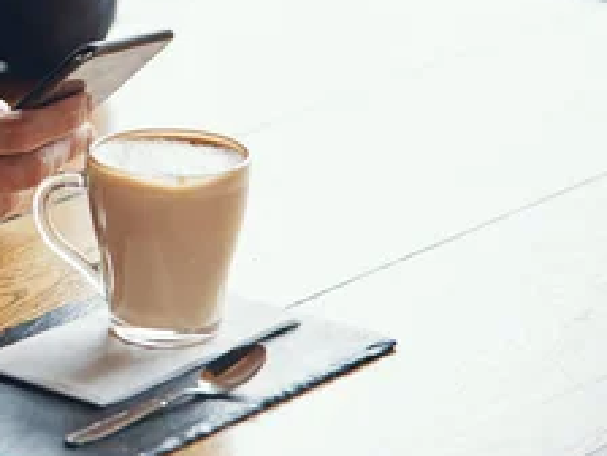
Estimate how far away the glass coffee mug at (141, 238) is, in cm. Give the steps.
Edge pixels: (30, 208), (246, 208)
True size across the view: about 10.7 cm
Size in the image = 246 - 30 = 216 px
Focal length: about 3990 px
Distance from the camera = focal length * true size / size in the image = 3990 * 10.7 / 216 = 197.7 cm
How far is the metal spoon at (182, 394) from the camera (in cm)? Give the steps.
Edge pixels: (68, 447), (268, 351)
True size across the view: about 10.7 cm
Size in the image = sqrt((268 - 68)^2 + (447 - 351)^2) = 222 px
Distance from the camera = focal length * true size / size in the image = 3990 * 10.7 / 222 = 192.3 cm
